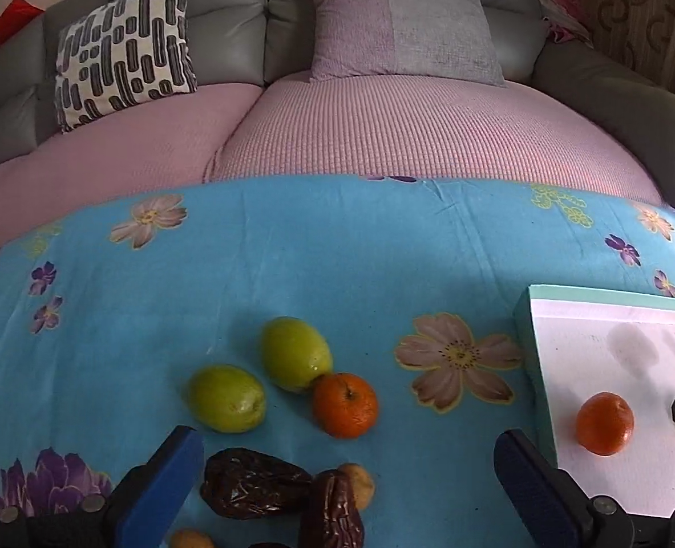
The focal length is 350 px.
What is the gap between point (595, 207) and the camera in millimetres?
325

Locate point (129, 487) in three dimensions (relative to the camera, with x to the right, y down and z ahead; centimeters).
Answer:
(-5.3, 5.1, 6.4)

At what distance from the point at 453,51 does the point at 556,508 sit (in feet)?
2.466

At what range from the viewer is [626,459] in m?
0.141

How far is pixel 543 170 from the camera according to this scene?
38.8 centimetres

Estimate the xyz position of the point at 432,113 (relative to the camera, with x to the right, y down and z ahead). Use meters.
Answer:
(0.136, -0.243, 0.469)

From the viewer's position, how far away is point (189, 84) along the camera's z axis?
65.4 cm

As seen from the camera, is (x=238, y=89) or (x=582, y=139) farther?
(x=238, y=89)

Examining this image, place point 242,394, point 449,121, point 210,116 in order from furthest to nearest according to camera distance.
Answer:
point 210,116, point 449,121, point 242,394

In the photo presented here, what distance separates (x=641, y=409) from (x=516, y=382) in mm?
107

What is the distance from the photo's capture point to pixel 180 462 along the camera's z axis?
8.3 centimetres

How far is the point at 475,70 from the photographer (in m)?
0.593

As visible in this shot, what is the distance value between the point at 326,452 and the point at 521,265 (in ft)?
0.689

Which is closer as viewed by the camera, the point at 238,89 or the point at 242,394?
the point at 242,394

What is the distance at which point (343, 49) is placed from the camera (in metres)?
0.590

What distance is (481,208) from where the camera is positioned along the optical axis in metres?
0.310

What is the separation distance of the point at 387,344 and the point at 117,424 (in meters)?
0.184

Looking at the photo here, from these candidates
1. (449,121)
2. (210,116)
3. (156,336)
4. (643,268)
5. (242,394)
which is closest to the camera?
(242,394)

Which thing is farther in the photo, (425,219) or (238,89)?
(238,89)

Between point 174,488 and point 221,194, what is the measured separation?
0.300 meters

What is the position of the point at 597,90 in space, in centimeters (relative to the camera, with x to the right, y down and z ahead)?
(56.8, -44.4, 54.6)

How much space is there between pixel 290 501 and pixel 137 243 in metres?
0.270

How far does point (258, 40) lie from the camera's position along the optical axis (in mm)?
740
